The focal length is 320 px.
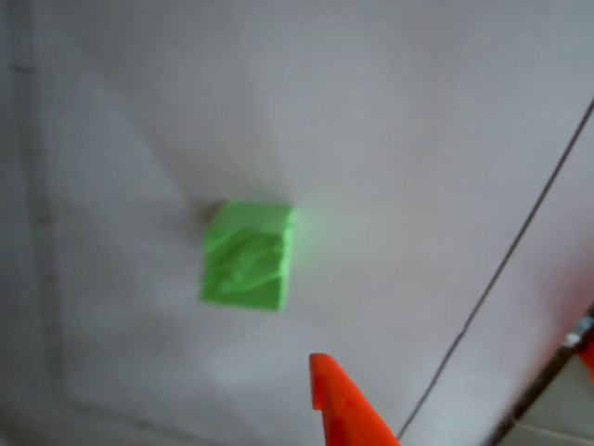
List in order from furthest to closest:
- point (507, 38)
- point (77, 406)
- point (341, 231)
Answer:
point (77, 406)
point (341, 231)
point (507, 38)

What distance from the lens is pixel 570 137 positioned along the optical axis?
11.8 centimetres

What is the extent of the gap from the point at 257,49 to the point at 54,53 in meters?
0.09

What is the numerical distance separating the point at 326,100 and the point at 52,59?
121 millimetres

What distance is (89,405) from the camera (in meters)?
0.21

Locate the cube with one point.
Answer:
(247, 255)

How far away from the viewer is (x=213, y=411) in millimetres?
205

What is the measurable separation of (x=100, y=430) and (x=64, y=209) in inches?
6.27

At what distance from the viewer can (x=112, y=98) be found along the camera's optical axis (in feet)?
0.47

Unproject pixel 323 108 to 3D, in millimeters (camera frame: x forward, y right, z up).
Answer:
(137, 12, 51)

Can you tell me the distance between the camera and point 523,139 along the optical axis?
0.404 ft

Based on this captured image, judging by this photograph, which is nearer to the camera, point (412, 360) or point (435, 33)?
point (435, 33)

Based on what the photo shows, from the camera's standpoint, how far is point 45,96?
0.14m

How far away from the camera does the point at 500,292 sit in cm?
14.7

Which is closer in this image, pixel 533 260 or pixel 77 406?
pixel 533 260

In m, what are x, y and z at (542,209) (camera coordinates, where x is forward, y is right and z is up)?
(0.127, 0.098, 0.007)

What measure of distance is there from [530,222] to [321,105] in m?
0.10

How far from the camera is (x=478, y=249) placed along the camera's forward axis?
14.5 cm
